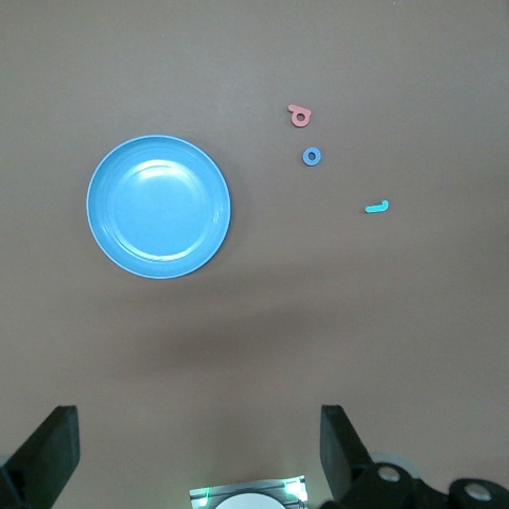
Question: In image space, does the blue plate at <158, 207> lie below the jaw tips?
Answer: No.

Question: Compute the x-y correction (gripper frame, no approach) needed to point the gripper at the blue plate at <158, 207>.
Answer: Go 8.7 centimetres to the left and 9.9 centimetres up.

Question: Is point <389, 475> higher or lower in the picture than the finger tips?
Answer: In the picture, point <389, 475> appears lower than the finger tips.

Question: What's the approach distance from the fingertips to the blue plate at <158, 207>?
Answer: 42.7 centimetres from the fingertips.

